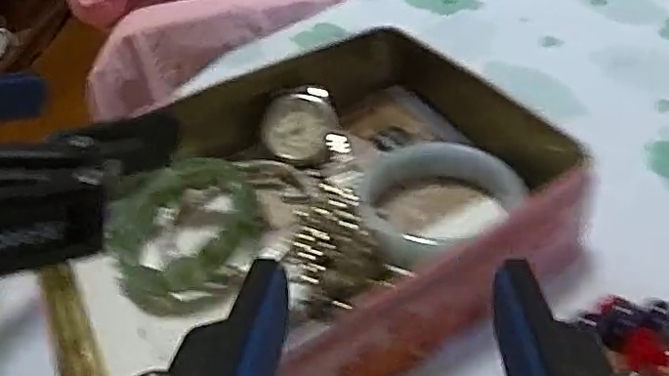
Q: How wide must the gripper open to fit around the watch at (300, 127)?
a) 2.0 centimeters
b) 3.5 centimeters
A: b) 3.5 centimeters
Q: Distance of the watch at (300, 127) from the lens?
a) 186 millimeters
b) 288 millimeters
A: b) 288 millimeters
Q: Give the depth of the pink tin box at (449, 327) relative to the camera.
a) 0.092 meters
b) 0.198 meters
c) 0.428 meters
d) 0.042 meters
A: b) 0.198 meters
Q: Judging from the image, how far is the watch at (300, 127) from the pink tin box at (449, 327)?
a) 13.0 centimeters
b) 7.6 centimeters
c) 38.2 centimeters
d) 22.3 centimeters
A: a) 13.0 centimeters
